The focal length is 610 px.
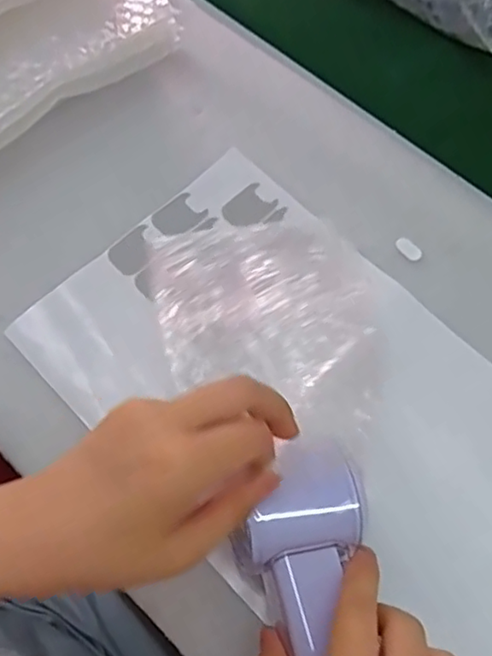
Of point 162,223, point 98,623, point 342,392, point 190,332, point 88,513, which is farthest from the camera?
point 98,623

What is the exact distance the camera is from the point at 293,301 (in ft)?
1.112

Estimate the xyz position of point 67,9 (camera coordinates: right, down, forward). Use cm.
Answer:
(-11.8, -20.4, 43.0)

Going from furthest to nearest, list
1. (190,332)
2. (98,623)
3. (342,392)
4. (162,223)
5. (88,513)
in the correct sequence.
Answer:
(98,623) → (162,223) → (190,332) → (342,392) → (88,513)

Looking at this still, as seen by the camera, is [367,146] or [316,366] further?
[367,146]

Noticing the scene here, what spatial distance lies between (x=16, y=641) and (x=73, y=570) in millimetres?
255

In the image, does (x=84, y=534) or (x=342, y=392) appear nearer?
(x=84, y=534)

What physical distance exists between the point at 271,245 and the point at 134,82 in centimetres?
15.3

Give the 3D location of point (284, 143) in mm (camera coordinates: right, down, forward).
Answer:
(25, -120, 437)

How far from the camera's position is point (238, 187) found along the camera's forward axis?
1.379ft

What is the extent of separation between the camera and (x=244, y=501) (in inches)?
9.44

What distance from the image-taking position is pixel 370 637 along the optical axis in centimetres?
22.8

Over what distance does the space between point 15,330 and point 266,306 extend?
0.513 feet

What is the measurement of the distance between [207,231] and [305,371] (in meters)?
0.130

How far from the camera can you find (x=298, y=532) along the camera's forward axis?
0.271 metres

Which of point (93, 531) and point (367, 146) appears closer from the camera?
point (93, 531)

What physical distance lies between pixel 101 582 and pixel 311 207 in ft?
0.912

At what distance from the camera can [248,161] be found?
43.0cm

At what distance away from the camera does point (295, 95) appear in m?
0.458

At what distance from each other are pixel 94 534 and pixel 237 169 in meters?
0.281

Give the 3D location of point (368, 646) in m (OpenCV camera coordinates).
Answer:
(0.047, 0.123, 0.224)

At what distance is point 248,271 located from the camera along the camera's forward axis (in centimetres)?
36.9

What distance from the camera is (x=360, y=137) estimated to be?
0.445 m
